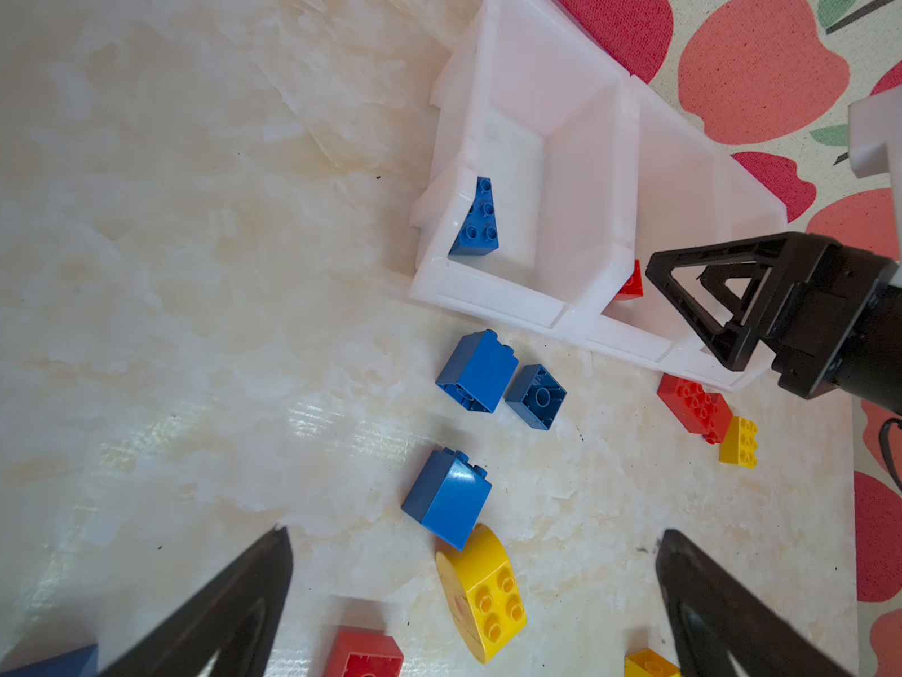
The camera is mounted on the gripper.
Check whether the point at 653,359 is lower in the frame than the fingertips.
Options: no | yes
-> no
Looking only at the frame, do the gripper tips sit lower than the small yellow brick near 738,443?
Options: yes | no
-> yes
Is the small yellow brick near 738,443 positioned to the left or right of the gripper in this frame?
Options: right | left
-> right
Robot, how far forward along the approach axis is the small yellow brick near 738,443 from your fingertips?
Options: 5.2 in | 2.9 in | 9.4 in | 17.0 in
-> 9.4 in
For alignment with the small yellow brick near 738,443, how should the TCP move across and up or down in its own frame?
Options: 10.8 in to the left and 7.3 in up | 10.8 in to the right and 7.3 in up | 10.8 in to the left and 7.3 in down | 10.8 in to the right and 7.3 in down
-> 10.8 in to the right and 7.3 in down
